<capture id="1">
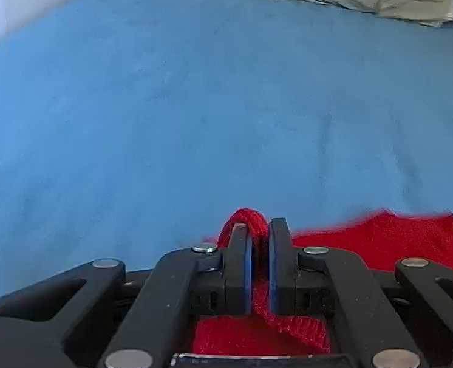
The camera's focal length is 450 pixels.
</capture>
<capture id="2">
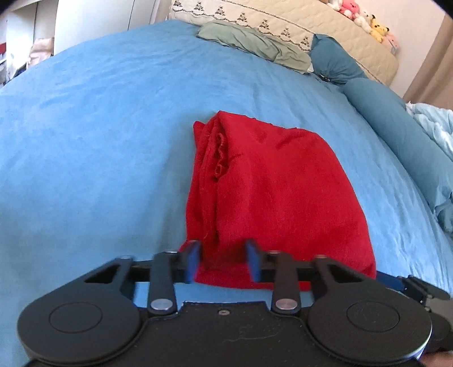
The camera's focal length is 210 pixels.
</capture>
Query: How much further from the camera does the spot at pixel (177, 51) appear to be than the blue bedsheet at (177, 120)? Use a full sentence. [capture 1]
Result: How much farther the spot at pixel (177, 51) is than the blue bedsheet at (177, 120) from the camera: 165 millimeters.
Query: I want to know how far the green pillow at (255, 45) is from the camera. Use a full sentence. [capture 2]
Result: The camera is separated from the green pillow at (255, 45) by 867 millimeters.
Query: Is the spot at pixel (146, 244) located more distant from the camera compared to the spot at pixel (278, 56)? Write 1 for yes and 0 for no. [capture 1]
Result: 0
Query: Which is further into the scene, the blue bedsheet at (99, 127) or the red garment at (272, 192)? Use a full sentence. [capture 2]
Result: Between the red garment at (272, 192) and the blue bedsheet at (99, 127), the one that lies farther from the camera is the blue bedsheet.
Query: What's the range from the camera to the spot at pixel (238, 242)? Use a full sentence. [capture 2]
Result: The z-distance from the camera to the spot at pixel (238, 242) is 147 millimeters.
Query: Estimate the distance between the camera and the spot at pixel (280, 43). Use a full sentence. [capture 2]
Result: The spot at pixel (280, 43) is at a depth of 886 millimeters.
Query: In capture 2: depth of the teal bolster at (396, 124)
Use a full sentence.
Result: In camera coordinates, the teal bolster at (396, 124) has a depth of 589 millimeters.
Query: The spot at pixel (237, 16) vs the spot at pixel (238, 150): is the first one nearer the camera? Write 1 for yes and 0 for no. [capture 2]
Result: 0
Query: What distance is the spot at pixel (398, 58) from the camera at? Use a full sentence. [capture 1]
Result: The spot at pixel (398, 58) has a depth from the camera of 850 millimeters.
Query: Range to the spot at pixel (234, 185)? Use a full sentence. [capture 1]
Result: The spot at pixel (234, 185) lies at roughly 497 millimeters from the camera.
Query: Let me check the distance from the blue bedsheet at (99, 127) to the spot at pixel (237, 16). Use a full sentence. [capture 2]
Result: The 3D distance between the blue bedsheet at (99, 127) and the spot at pixel (237, 16) comes to 1378 millimeters.
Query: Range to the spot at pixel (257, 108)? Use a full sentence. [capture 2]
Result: The spot at pixel (257, 108) has a depth from the camera of 404 millimeters.
